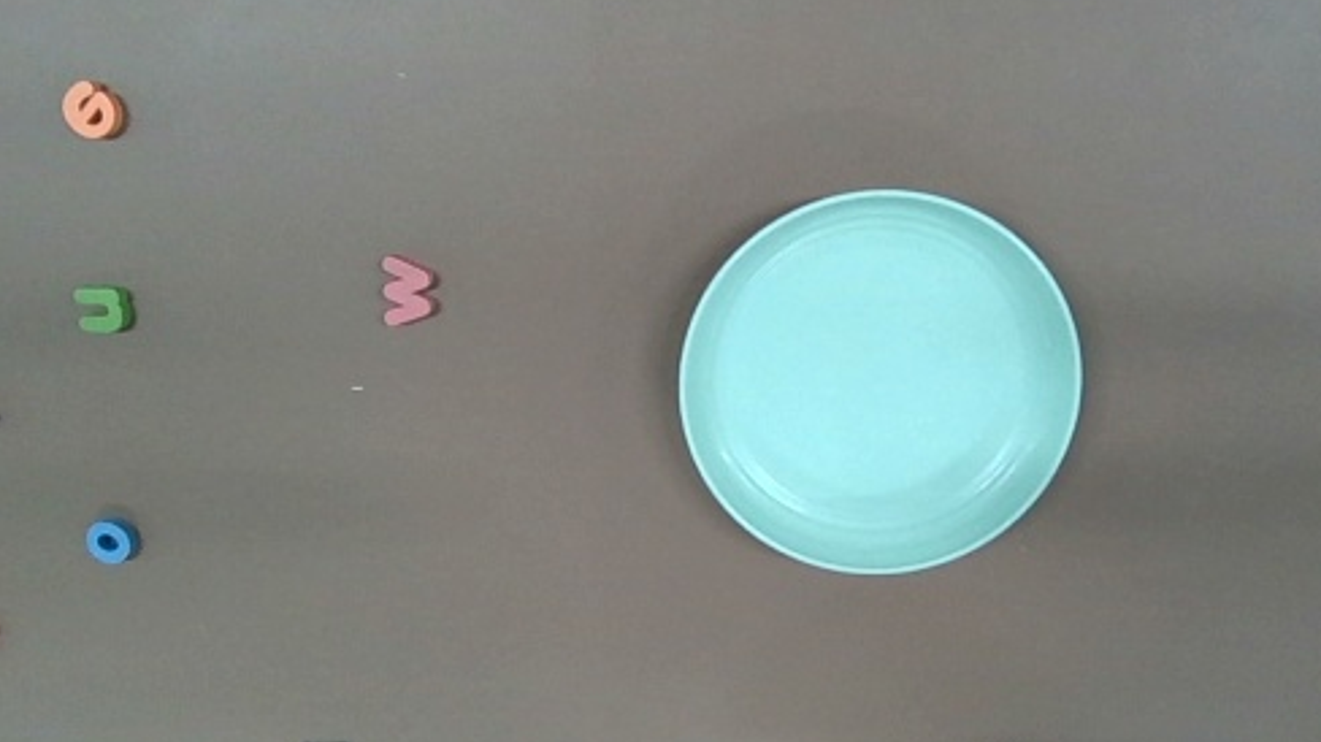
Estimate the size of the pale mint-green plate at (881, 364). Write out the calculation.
True size ~ 19.6 cm
Edge pixels: (680, 381), (1078, 381)
Size in pixels = 1078 - 680 = 398 px
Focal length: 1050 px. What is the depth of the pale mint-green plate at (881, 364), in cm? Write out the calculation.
Distance from the camera = focal length * true size / size in pixels = 1050 * 19.6 / 398 = 51.7 cm
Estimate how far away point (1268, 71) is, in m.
0.492
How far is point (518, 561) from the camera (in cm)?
58.1
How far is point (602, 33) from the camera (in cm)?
49.8
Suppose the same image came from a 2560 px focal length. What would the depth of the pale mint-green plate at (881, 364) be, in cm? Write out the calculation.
Distance from the camera = focal length * true size / size in pixels = 2560 * 19.6 / 398 = 126.1 cm
